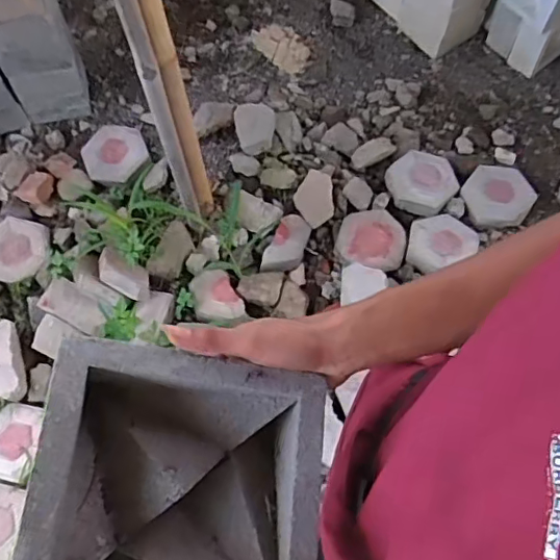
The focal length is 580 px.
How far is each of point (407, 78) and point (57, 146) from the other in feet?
3.974

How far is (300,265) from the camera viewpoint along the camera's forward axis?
1730mm

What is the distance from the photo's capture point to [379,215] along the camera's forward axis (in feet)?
5.872

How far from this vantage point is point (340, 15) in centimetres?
215.9

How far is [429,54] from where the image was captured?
2.120 m

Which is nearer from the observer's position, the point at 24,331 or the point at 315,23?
the point at 24,331

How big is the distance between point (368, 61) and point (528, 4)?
20.75 inches

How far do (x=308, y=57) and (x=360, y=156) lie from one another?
468 mm

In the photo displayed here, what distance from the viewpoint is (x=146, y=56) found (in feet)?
4.013

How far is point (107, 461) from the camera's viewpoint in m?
0.420

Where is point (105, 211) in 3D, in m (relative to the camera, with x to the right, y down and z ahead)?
(-0.479, -0.186, 1.602)

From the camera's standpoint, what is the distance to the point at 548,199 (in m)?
1.838

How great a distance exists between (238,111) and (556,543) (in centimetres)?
178.8

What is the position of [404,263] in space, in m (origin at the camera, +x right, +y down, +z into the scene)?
(0.364, -0.046, 1.714)

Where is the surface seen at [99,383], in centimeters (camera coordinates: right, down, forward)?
(-13.8, 7.9, 44.0)

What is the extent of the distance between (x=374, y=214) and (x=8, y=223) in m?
1.100

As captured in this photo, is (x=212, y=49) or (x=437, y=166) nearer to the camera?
(x=437, y=166)

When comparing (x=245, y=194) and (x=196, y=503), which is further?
(x=245, y=194)

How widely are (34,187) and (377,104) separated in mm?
1149

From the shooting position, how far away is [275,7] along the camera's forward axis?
85.70 inches

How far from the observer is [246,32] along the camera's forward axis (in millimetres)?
2124

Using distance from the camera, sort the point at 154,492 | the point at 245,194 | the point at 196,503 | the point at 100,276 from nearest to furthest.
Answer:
1. the point at 154,492
2. the point at 196,503
3. the point at 100,276
4. the point at 245,194

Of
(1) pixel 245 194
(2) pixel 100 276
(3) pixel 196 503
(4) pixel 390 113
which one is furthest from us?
(4) pixel 390 113
